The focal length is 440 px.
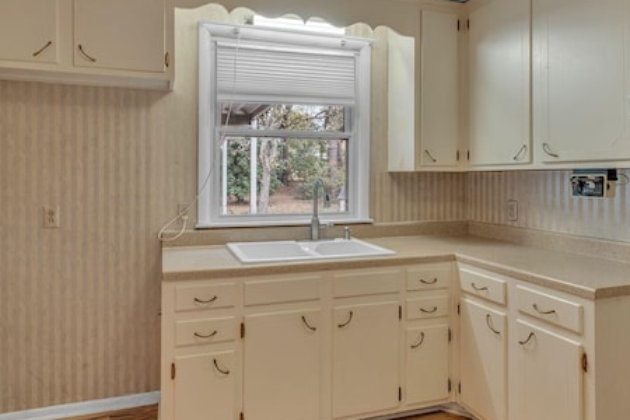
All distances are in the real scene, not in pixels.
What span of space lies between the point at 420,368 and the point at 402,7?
79.0 inches

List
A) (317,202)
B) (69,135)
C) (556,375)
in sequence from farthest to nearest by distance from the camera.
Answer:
(317,202) > (69,135) > (556,375)

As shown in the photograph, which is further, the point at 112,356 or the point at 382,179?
the point at 382,179

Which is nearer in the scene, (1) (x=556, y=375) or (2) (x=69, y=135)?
(1) (x=556, y=375)

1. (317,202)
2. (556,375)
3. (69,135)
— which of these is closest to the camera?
(556,375)

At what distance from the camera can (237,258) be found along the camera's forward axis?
7.06 feet

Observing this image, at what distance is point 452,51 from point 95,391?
287cm

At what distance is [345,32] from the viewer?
9.03 ft

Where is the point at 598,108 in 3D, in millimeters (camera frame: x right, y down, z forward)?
(1221, -442, 1946)

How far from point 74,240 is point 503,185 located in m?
2.58

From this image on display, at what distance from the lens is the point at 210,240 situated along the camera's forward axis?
2.52 metres

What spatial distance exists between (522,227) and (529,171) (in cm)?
34

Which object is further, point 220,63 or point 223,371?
point 220,63

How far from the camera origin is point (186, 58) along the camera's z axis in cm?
245

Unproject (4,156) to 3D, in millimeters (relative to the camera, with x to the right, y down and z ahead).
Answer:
(-1593, -277, 2163)

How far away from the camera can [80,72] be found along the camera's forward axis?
1962 millimetres

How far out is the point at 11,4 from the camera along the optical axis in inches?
72.1

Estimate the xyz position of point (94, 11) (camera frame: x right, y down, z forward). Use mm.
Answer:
(-1023, -918, 1943)

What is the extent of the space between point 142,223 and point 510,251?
204 cm

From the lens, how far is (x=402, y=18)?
2523 millimetres

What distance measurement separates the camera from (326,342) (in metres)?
2.17

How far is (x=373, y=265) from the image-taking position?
7.33 feet

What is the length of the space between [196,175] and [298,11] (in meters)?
1.06
